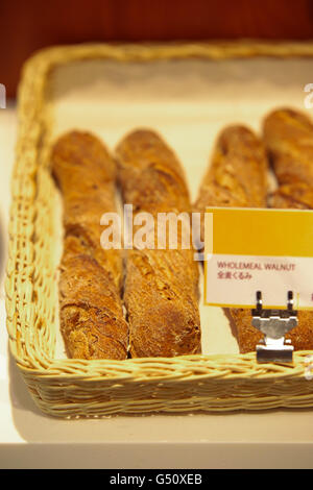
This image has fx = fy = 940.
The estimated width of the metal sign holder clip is 3.1 centimetres.
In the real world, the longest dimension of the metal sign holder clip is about 5.1 centimetres.
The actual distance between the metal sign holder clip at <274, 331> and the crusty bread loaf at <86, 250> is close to 18.8 centimetres.
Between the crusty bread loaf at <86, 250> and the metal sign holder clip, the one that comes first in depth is the metal sign holder clip.
